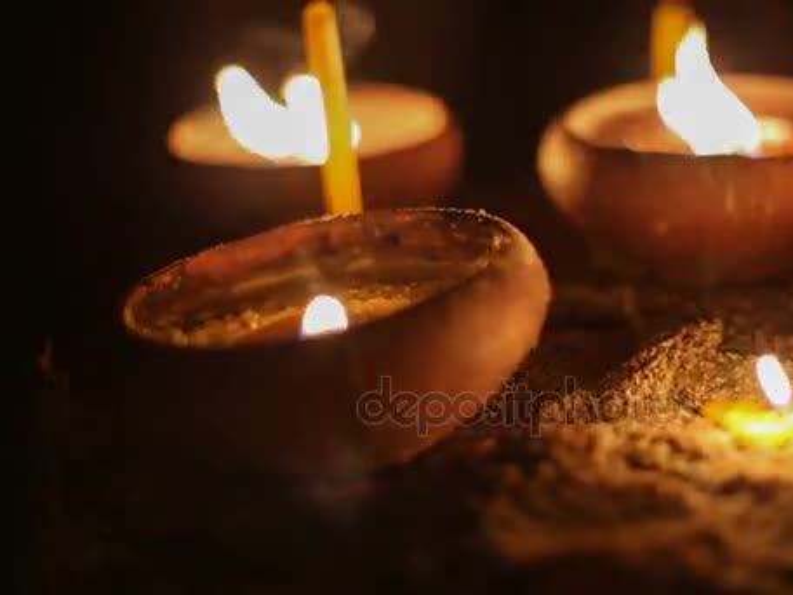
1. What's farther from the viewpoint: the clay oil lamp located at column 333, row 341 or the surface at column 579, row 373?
the surface at column 579, row 373
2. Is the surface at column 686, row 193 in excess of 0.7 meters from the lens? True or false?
false
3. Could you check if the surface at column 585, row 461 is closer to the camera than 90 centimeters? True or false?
true
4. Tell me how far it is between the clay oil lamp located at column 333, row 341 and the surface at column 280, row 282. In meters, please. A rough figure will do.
0.06 meters
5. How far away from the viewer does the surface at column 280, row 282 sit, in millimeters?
473 millimeters
